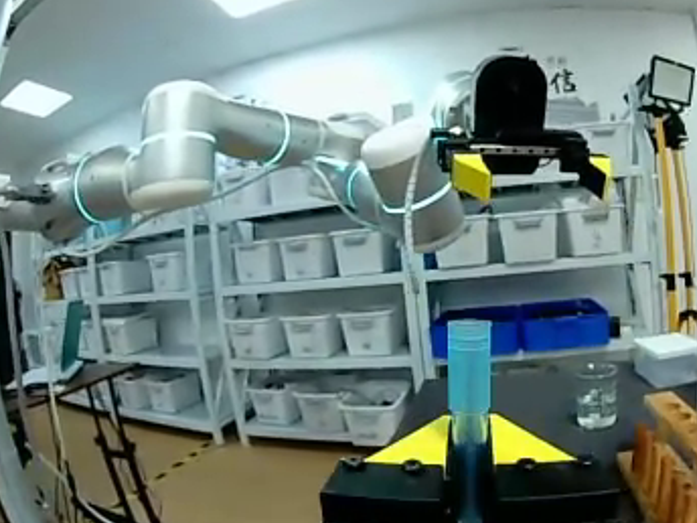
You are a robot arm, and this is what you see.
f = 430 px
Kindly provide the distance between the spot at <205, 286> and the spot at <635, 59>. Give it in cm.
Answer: Somewhere around 313.3 centimetres.
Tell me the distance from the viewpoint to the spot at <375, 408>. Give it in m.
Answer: 1.985 metres, roughly.
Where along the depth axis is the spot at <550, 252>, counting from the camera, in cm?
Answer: About 176.4 centimetres from the camera.
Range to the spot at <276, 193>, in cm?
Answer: Estimated at 233.2 centimetres.
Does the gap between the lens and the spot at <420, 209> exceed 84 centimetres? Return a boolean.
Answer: False
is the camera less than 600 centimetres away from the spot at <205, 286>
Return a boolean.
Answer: True
